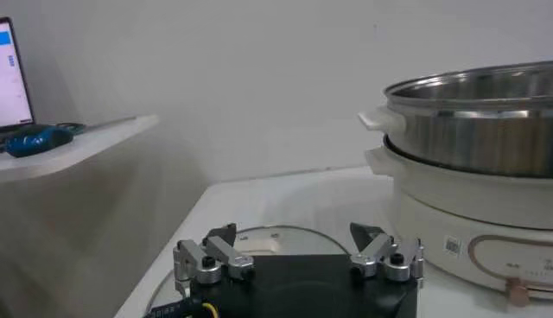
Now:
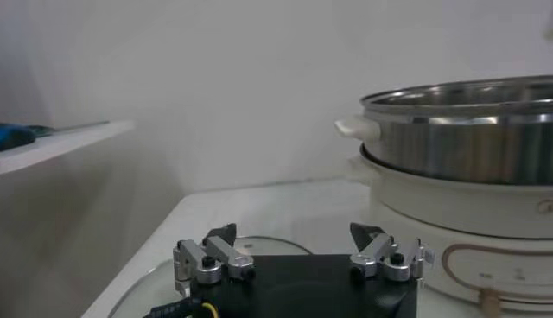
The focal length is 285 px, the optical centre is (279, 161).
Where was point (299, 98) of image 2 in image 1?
[318, 87]
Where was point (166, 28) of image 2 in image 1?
[185, 23]
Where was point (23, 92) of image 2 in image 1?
[55, 92]
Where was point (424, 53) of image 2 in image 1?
[448, 35]
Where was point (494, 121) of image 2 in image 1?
[525, 115]
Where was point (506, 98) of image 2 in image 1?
[538, 85]
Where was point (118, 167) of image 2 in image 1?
[145, 160]
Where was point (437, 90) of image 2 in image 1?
[464, 76]
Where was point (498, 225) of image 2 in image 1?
[526, 217]
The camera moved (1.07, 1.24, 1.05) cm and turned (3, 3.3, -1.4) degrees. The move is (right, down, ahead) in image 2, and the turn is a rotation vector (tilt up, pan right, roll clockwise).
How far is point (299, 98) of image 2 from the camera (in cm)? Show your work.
Match in image 1: (318, 87)
Lens distortion: small
Corrected for the turn = (318, 87) rotated by (-3, -3.3, 1.4) degrees = (303, 104)
Parallax in y = 104 - 98 = 6 px, too small to triangulate
Depth ~ 66.9 cm
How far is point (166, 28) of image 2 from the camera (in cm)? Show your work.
Match in image 1: (185, 23)
Lens distortion: small
Corrected for the turn = (185, 23) rotated by (-3, -3.3, 1.4) degrees = (172, 36)
Parallax in y = 36 - 28 = 8 px, too small to triangulate
Depth ~ 63.4 cm
